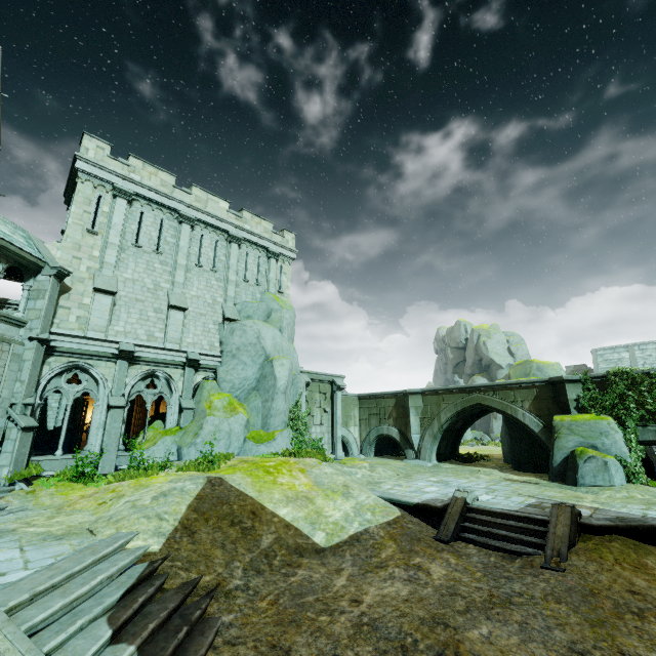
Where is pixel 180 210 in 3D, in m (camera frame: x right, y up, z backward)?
(-8.82, 7.04, -19.67)

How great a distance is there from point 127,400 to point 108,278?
605 cm

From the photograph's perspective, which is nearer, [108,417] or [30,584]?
[30,584]

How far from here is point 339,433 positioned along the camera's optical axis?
78.6ft

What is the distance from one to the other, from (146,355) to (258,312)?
693cm

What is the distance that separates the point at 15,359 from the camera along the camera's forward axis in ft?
42.0

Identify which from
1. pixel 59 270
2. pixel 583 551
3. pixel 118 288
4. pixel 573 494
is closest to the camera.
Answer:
pixel 583 551

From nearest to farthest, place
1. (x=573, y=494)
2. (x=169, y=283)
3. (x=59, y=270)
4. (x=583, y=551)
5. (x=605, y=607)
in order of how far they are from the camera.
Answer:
(x=605, y=607)
(x=583, y=551)
(x=573, y=494)
(x=59, y=270)
(x=169, y=283)

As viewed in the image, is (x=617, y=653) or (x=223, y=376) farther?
(x=223, y=376)

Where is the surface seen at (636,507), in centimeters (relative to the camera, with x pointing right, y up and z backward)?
(1007, -588, -1073)

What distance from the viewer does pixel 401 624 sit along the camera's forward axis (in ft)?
20.3

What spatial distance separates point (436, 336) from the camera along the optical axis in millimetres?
75062

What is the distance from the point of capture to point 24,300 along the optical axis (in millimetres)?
13641

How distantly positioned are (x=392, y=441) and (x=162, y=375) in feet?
61.0

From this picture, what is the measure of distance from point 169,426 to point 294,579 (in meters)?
11.7

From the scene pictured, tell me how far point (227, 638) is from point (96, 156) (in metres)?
21.0

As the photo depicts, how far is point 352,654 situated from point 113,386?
14.4m

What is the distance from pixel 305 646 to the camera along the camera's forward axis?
5750mm

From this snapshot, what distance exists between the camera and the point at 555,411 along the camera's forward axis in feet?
56.6

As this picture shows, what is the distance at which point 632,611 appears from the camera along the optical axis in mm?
6504

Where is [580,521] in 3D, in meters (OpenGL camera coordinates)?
(7.08, -5.41, -9.19)

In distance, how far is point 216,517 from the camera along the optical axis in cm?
971
